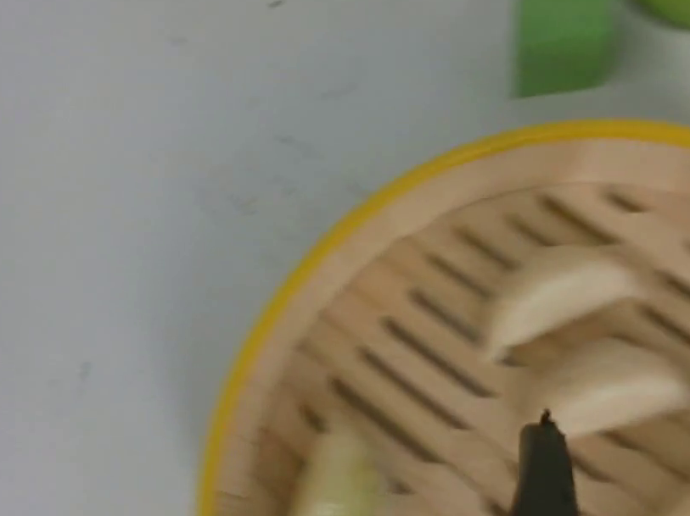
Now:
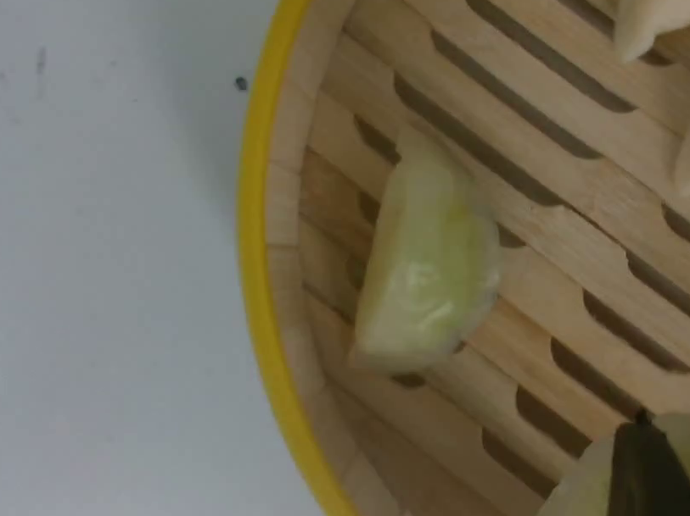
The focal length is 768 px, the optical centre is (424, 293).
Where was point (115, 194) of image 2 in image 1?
[126, 464]
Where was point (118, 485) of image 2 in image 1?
out of view
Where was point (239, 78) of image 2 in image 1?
hidden
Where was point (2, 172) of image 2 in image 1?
[47, 448]
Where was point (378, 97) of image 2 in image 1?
[315, 388]
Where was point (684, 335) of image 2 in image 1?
out of view
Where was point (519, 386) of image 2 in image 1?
out of view
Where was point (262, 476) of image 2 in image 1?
out of view
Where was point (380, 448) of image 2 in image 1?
out of view
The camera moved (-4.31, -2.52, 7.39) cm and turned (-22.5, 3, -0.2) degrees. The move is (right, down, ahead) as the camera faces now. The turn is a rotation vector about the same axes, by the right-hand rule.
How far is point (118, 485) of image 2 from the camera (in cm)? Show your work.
Match in image 1: out of view, so can't triangulate
Estimated depth ≈ 24.0 cm
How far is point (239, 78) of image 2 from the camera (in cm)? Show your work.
Match in image 1: hidden, so can't triangulate
Estimated depth ≈ 23.6 cm
